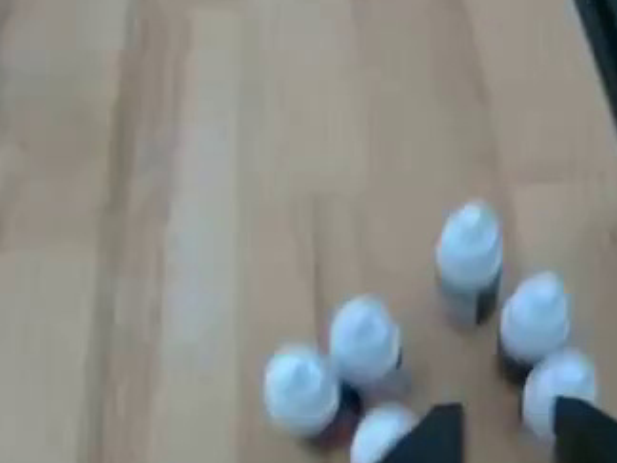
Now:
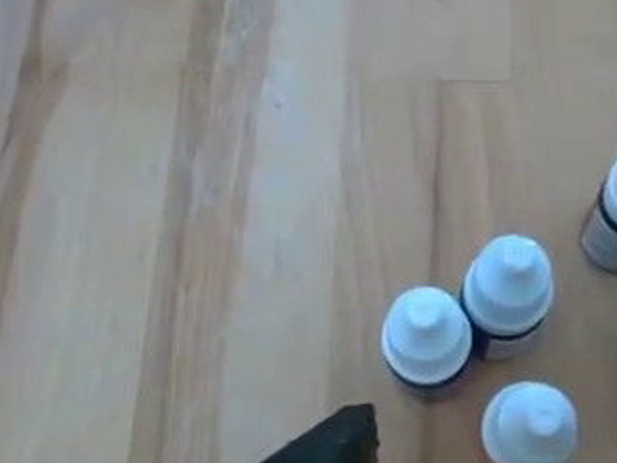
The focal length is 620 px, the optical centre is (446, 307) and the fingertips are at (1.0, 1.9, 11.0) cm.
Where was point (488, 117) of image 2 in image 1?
[356, 217]
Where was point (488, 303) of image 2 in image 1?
[345, 357]
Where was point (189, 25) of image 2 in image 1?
[107, 174]
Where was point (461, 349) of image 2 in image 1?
[330, 403]
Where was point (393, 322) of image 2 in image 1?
[271, 390]
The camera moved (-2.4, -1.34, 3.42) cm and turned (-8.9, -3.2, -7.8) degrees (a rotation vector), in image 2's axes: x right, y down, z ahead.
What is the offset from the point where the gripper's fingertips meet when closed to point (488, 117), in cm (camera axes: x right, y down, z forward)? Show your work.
In image 1: (356, 217)
Lens distortion: small
Corrected for the turn = (356, 217) rotated by (8.9, 3.2, 7.8) degrees = (409, 107)
Disparity in x = 409 − 488 = -79 px
Pixels from centre = 409 − 446 = -37 px
Depth = (focal length × move right − pixels from centre × move ahead) ÷ disparity = (620 × (-2.4) − (-37) × 3.42) ÷ (-79) = (-1488 − (-126.54)) ÷ (-79) = -1361.46 ÷ (-79) = 17.2 cm
Right of the camera = (x − centre x) × depth ÷ focal length = (488 − 446) × 17.2 ÷ 620 = 1.2 cm
Down from the camera = (y − centre y) × depth ÷ focal length = (117 − 307) × 17.2 ÷ 620 = -5.3 cm
Offset = (right, down, depth) − fingertips = (1.2, -5.3, 17.2) − (1.0, 1.9, 11.0) = (0.2, -7.2, 6.2) cm
Would the fingertips close on that exact spot? no
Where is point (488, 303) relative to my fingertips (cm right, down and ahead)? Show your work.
In image 1: (345, 357)
Lens distortion: small
Corrected for the turn = (345, 357) rotated by (8.9, 3.2, 7.8) degrees = (381, 249)
Disparity in x = 381 − 488 = -107 px
Pixels from centre = 381 − 446 = -65 px
Depth = (focal length × move right − pixels from centre × move ahead) ÷ disparity = (620 × (-2.4) − (-65) × 3.42) ÷ (-107) = (-1488 − (-222.3)) ÷ (-107) = -1265.7 ÷ (-107) = 11.8 cm
Right of the camera = (x − centre x) × depth ÷ focal length = (488 − 446) × 11.8 ÷ 620 = 0.8 cm
Down from the camera = (y − centre y) × depth ÷ focal length = (303 − 307) × 11.8 ÷ 620 = -0.1 cm
Offset = (right, down, depth) − fingertips = (0.8, -0.1, 11.8) − (1.0, 1.9, 11.0) = (-0.2, -2.0, 0.8) cm
Would the fingertips close on that exact spot? no
